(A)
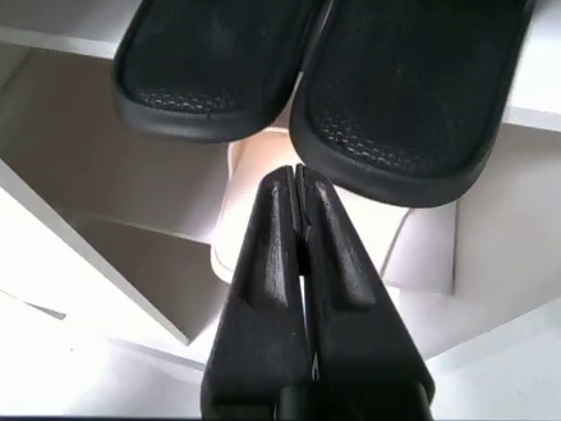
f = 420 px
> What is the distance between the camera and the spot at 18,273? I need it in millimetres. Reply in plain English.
Seen from the camera, the spot at 18,273 lies at a depth of 459 millimeters.
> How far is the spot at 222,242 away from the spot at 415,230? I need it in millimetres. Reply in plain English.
The spot at 222,242 and the spot at 415,230 sit about 184 millimeters from each other.
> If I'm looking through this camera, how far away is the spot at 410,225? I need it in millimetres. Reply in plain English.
The image puts the spot at 410,225 at a depth of 407 millimeters.
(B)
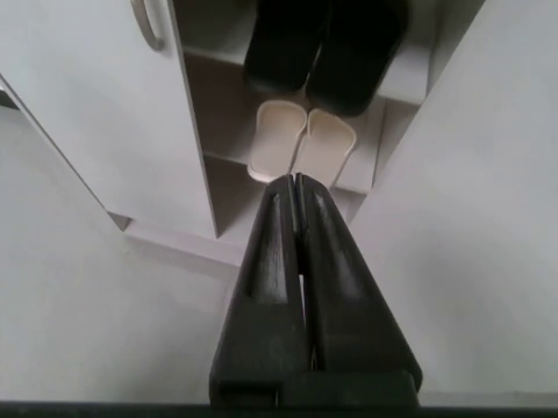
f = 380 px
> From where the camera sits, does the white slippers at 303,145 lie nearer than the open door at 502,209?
no
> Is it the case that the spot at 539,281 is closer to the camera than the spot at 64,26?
yes
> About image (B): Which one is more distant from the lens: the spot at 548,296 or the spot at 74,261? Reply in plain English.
Between the spot at 548,296 and the spot at 74,261, the greater distance from the camera belongs to the spot at 74,261.
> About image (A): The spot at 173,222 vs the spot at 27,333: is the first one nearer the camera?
yes
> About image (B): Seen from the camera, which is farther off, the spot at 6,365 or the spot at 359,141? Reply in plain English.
Measured from the camera, the farther of the spot at 6,365 and the spot at 359,141 is the spot at 6,365.
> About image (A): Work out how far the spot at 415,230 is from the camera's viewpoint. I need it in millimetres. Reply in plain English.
Relative to the camera, the spot at 415,230 sits at a depth of 406 millimeters.
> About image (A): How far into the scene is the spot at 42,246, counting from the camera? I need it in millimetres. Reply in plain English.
The estimated depth of the spot at 42,246 from the camera is 342 millimeters.
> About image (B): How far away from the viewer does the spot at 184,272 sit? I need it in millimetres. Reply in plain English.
The distance from the camera to the spot at 184,272 is 1009 millimeters.
